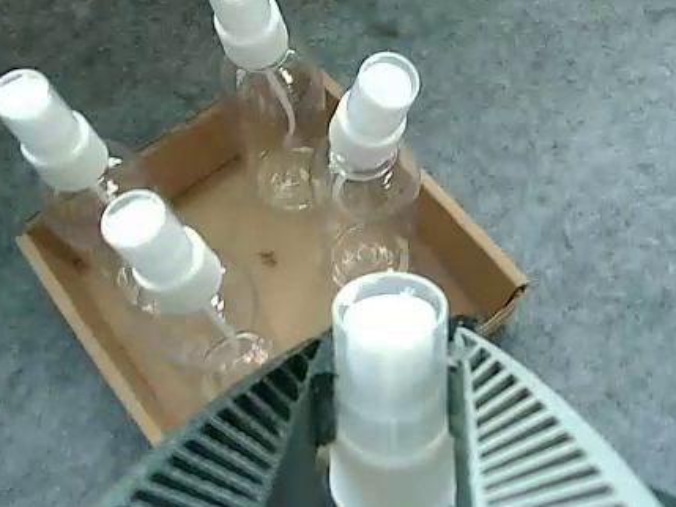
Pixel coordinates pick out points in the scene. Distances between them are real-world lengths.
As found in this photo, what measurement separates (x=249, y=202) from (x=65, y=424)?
129 mm

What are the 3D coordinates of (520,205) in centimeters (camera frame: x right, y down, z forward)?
(8.9, -2.3, 34.3)

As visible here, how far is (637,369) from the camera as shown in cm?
30.8

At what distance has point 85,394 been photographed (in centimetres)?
31.6

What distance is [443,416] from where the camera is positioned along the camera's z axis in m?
0.129

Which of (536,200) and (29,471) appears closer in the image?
(29,471)

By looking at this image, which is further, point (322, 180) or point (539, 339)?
point (539, 339)

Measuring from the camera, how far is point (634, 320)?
0.316 meters

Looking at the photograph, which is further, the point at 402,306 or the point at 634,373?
the point at 634,373

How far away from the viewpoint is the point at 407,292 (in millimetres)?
130

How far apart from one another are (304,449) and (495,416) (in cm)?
3.1

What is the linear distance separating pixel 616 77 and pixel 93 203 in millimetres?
271

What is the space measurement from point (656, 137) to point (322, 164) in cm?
19.4

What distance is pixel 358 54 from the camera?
386 mm

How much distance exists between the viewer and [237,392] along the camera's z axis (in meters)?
0.115

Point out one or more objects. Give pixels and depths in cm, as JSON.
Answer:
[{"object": "cardboard box", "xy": [476, 254], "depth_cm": 29.6}]

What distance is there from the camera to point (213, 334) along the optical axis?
0.824 feet

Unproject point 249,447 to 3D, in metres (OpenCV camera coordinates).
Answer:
(-0.013, 0.028, 0.104)
